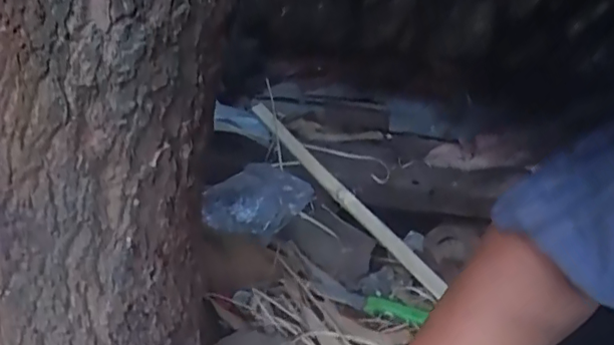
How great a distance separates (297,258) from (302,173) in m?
0.11

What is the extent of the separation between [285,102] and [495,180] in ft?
1.20

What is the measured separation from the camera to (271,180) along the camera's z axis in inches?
29.30

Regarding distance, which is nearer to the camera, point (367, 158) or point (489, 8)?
point (367, 158)

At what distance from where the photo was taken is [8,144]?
1.004 feet

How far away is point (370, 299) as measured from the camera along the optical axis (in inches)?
27.35

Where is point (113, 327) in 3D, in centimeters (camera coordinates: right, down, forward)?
(-12.0, 9.6, 35.7)

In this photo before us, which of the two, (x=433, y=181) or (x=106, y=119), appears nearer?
(x=106, y=119)

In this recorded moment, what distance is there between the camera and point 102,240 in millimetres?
331

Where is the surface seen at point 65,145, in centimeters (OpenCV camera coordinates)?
(-12.6, -1.4, 30.0)

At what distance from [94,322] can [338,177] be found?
17.96 inches

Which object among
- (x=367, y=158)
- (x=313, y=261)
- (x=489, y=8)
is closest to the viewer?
(x=313, y=261)

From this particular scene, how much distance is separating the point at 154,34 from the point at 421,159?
57.4 cm

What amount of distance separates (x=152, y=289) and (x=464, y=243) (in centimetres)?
54.4

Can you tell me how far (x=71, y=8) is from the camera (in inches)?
10.93

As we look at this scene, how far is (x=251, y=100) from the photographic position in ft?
3.19

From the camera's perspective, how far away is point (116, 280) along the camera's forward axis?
0.34 metres

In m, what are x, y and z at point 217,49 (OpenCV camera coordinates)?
(-0.053, -0.073, 0.343)

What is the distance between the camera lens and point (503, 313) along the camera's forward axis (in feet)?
1.25

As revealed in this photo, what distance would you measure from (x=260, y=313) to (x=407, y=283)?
19.8 cm

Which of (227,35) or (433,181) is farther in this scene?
(433,181)

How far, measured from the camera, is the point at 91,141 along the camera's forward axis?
30.5 cm

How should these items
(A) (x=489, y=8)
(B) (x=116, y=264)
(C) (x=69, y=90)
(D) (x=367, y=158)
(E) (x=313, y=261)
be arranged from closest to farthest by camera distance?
(C) (x=69, y=90) < (B) (x=116, y=264) < (E) (x=313, y=261) < (D) (x=367, y=158) < (A) (x=489, y=8)
